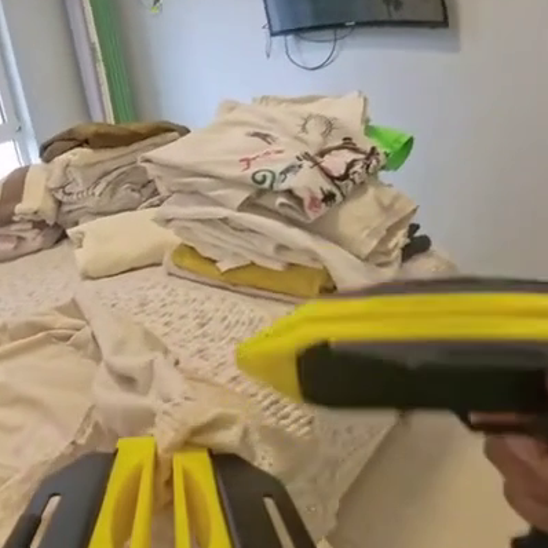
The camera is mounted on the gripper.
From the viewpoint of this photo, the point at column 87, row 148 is eighty-eight centimetres away.
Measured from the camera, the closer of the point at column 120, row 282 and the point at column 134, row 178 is the point at column 120, row 282.
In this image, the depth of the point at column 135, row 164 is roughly ninety-eight centimetres.
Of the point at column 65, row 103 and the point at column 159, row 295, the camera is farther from the point at column 65, row 103.
